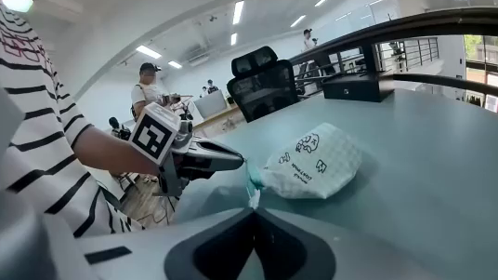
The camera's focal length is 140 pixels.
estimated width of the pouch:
9.4 cm
